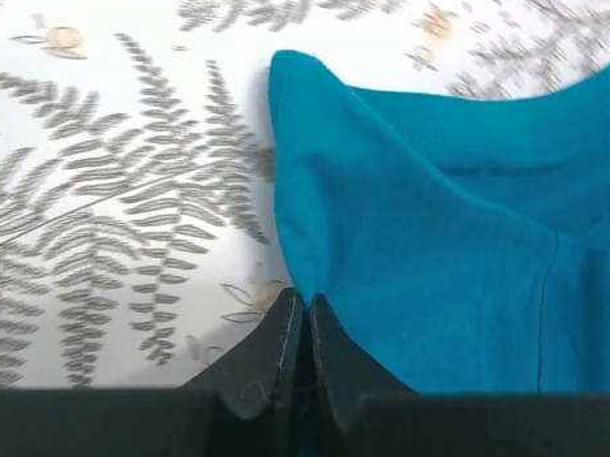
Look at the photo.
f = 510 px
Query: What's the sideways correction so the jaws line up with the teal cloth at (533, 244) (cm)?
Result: 7.8 to the right
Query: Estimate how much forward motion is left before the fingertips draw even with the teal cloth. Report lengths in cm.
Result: 2.9
